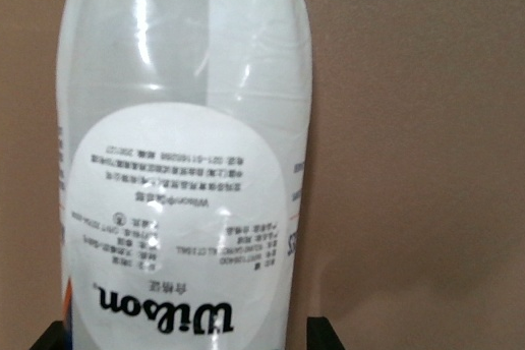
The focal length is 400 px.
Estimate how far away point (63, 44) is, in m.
0.112
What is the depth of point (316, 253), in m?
0.159
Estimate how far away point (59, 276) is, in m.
0.187
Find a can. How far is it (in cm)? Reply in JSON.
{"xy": [183, 232], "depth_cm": 10.1}
